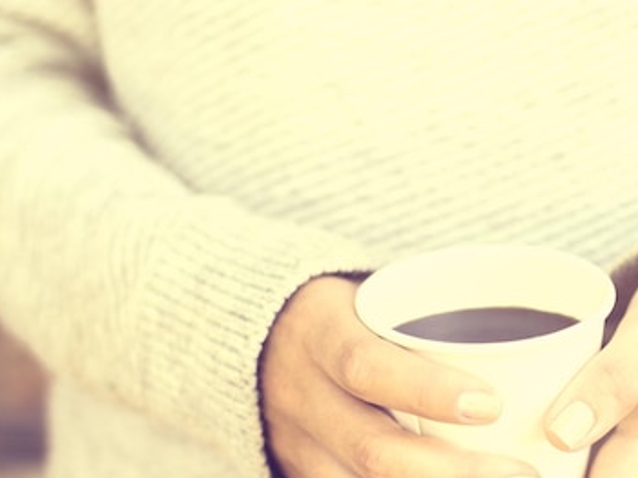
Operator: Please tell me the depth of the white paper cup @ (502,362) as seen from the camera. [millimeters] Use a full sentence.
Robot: From the lens, the white paper cup @ (502,362) is about 561 mm away.
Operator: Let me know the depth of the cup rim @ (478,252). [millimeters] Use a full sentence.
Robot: In camera coordinates, the cup rim @ (478,252) has a depth of 613 mm.
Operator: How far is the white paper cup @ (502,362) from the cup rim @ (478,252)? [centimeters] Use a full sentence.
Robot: The distance separating the white paper cup @ (502,362) and the cup rim @ (478,252) is roughly 6.5 cm.
